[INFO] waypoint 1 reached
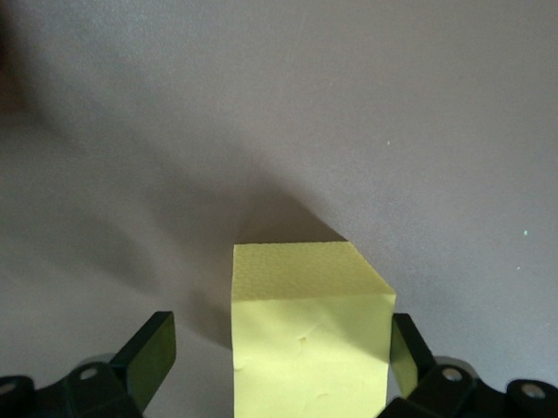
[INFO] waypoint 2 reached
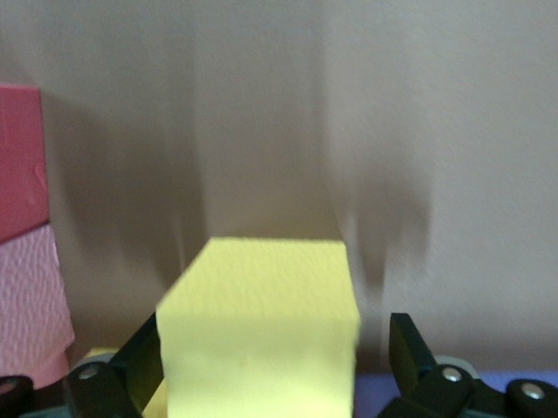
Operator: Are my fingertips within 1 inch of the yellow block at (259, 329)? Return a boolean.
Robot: false
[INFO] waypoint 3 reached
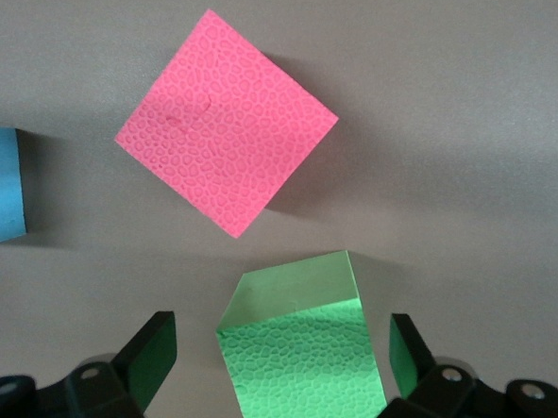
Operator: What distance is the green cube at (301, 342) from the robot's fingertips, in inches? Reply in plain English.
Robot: Estimated at 0.9 inches.
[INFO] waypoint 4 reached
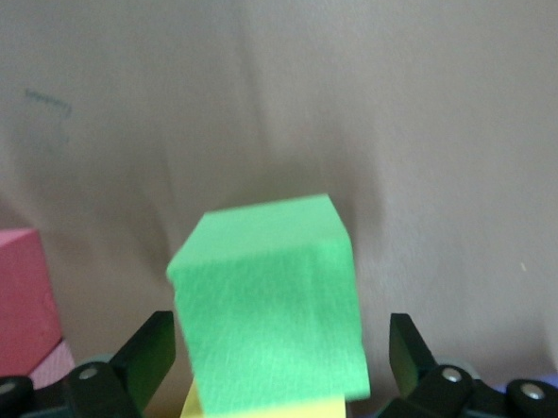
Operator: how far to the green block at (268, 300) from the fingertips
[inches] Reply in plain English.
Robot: It's 2.2 inches.
